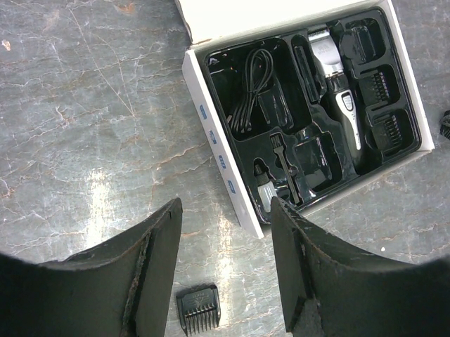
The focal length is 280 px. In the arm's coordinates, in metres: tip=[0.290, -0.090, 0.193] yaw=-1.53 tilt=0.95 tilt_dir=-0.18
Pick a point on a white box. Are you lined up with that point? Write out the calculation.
White box: pixel (226, 160)
Spot straight below the gripper: (182, 191)
Gap right in the image ≈ 0.039 m
Gap up in the image ≈ 0.033 m
Image right, in the arm's axes = (cos(yaw), sin(yaw)) = (cos(-1.53), sin(-1.53)) = (0.041, -0.999)
Image up, in the arm's axes = (-sin(yaw), cos(yaw)) = (0.999, 0.041)
Move = gap right · image right + gap up · image up = 0.039 · (0.041, -0.999) + 0.033 · (0.999, 0.041) = (0.035, -0.038) m
New position = tip + move = (0.290, -0.090) + (0.035, -0.038) = (0.325, -0.128) m
Distance to move = √(0.035² + (-0.038)²) = 0.052 m
Lined up (within 0.02 m)? 0.052 ≥ 0.02, so no
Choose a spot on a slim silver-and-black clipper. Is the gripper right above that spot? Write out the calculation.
Slim silver-and-black clipper: pixel (344, 98)
Spot straight below the gripper: (182, 191)
Gap right in the image ≈ 0.188 m
Gap up in the image ≈ 0.111 m
Image right, in the arm's axes = (cos(yaw), sin(yaw)) = (cos(-1.53), sin(-1.53)) = (0.041, -0.999)
Image up, in the arm's axes = (-sin(yaw), cos(yaw)) = (0.999, 0.041)
Move = gap right · image right + gap up · image up = 0.188 · (0.041, -0.999) + 0.111 · (0.999, 0.041) = (0.119, -0.183) m
New position = tip + move = (0.290, -0.090) + (0.119, -0.183) = (0.409, -0.273) m
Distance to move = √(0.119² + (-0.183)²) = 0.218 m
Lined up (within 0.02 m)? 0.218 ≥ 0.02, so no
